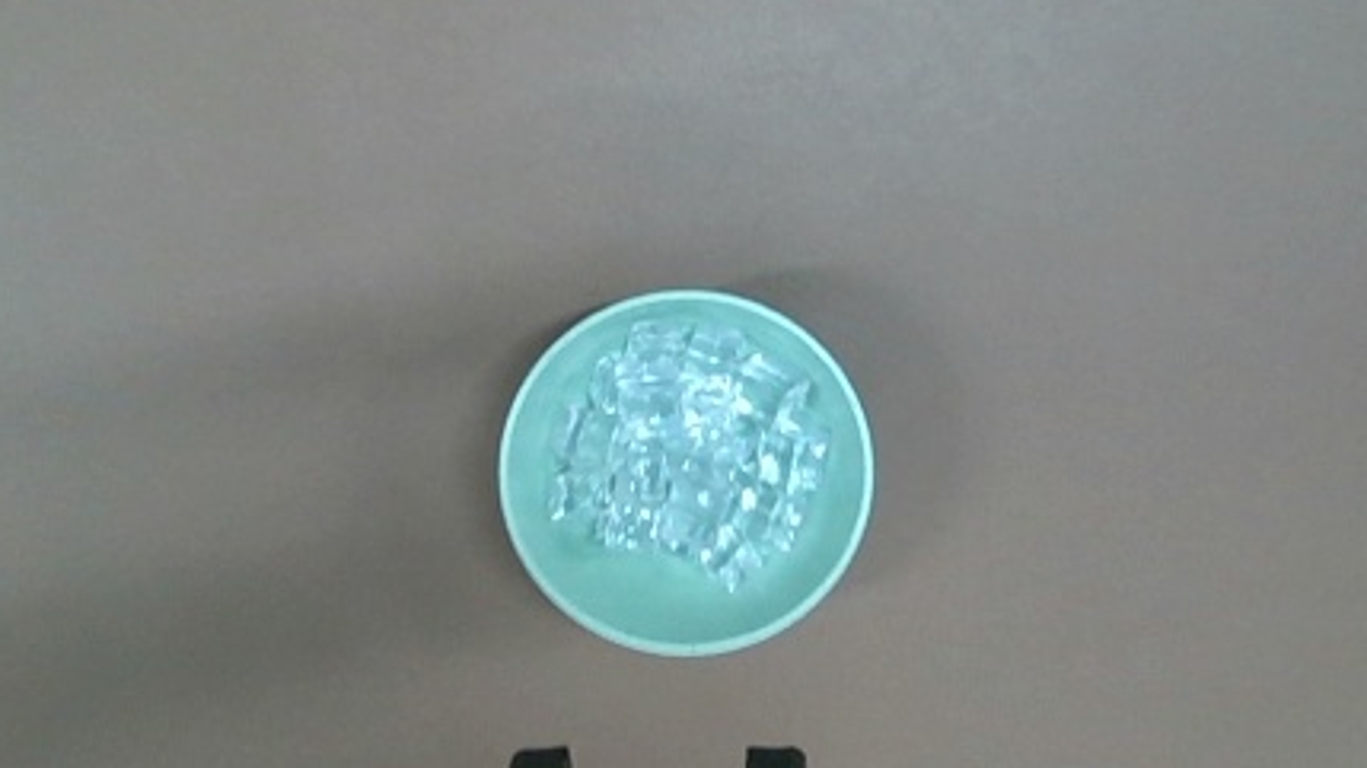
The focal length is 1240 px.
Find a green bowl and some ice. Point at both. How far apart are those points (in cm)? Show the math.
Green bowl: at (533, 524), depth: about 45.6 cm
Ice: at (683, 470), depth: about 46.9 cm
Gap across the image: about 5.8 cm
Depth gap = 46.9 - 45.6 = 1.3 cm
Straight-line distance = sqrt(gap across the image^2 + depth gap^2) = sqrt(5.8^2 + 1.3^2) = 5.9 cm
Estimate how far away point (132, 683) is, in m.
0.505
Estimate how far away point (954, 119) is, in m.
0.476
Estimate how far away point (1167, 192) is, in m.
0.483
